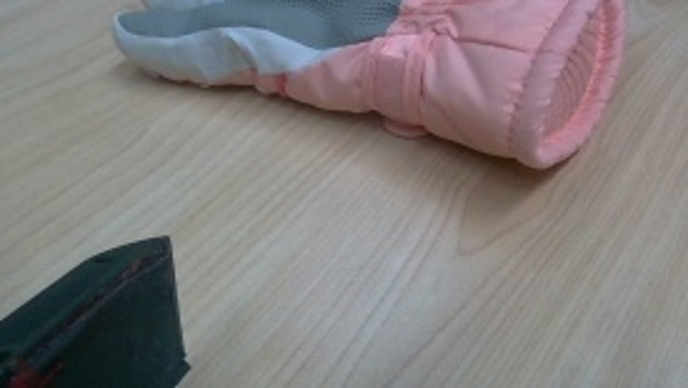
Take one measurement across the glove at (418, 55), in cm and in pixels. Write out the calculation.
True size ≈ 18.8 cm
Edges: (123, 55), (621, 55)
Apparent size = 621 - 123 = 498 px
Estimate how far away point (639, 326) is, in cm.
13.4
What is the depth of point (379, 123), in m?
0.20
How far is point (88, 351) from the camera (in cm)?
6.7
